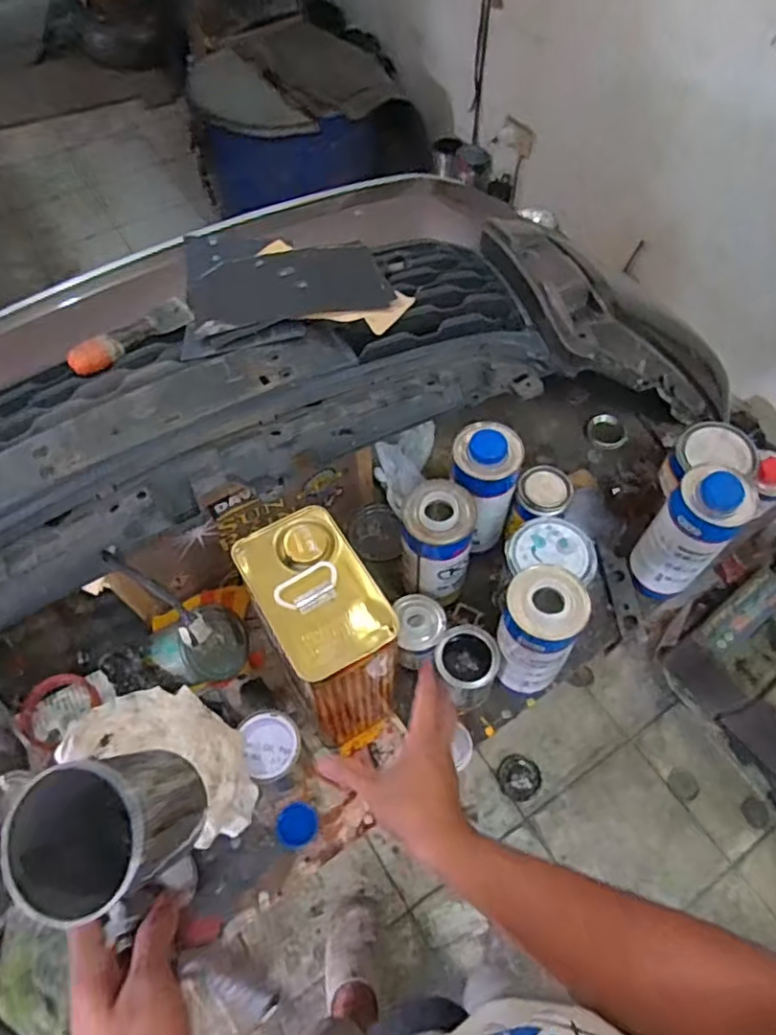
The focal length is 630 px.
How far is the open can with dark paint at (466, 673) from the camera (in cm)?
75.4
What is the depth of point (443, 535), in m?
0.712
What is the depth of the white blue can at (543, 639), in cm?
69.8
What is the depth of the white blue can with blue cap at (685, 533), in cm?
76.9
